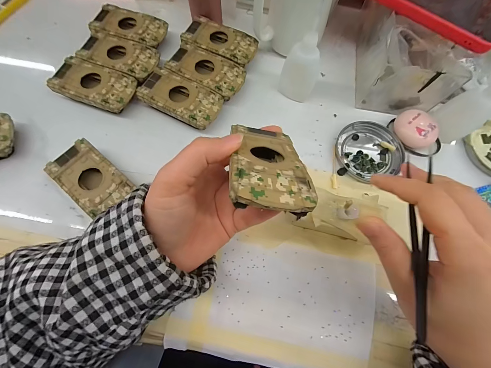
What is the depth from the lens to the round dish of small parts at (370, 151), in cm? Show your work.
Edges: (334, 152), (405, 153)
Actual span across the line of sight: about 8.5 cm
Span in pixels = sqrt((405 - 334)^2 + (153 - 152)^2) = 71 px
Focal length: about 230 px
Distance from the camera = focal length * actual span / span in pixels = 230 * 8.5 / 71 = 27.5 cm
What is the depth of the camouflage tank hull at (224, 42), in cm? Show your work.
Edges: (188, 27), (255, 53)
Actual span across the line of sight: about 9.8 cm
Span in pixels = sqrt((255 - 188)^2 + (53 - 27)^2) = 72 px
Distance from the camera = focal length * actual span / span in pixels = 230 * 9.8 / 72 = 31.3 cm
